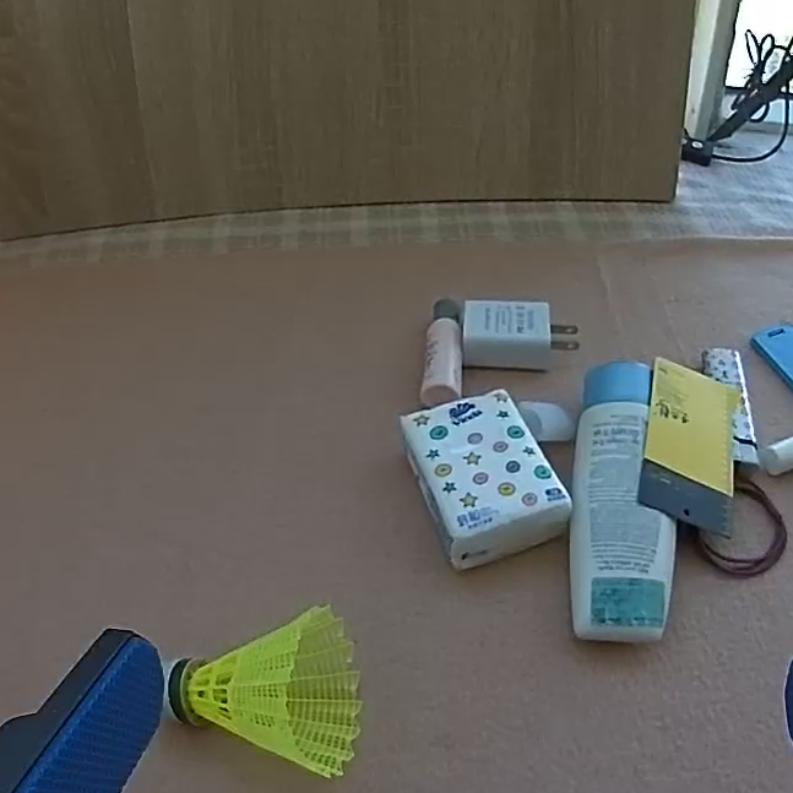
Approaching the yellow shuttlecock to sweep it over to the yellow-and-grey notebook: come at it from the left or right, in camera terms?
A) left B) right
A
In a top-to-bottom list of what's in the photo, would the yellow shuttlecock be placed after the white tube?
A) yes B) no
A
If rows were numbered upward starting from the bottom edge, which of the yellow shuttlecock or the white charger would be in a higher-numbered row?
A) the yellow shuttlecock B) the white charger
B
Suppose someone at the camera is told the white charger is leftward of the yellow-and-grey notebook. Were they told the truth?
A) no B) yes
B
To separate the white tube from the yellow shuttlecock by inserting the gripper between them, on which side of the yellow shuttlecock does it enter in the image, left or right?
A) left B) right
B
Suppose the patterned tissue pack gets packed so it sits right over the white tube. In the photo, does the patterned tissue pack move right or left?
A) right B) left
A
